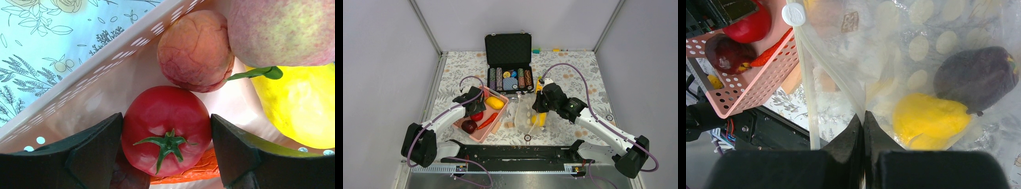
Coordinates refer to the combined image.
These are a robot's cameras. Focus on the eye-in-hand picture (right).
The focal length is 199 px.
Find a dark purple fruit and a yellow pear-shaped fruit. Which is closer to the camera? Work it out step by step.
Dark purple fruit: at (976, 76), depth ~ 25.2 cm
Yellow pear-shaped fruit: at (928, 116), depth ~ 21.6 cm
Depths: 21.6 < 25.2
Closer: yellow pear-shaped fruit
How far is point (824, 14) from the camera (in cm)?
26.8
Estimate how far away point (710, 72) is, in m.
0.400
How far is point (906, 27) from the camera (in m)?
0.284
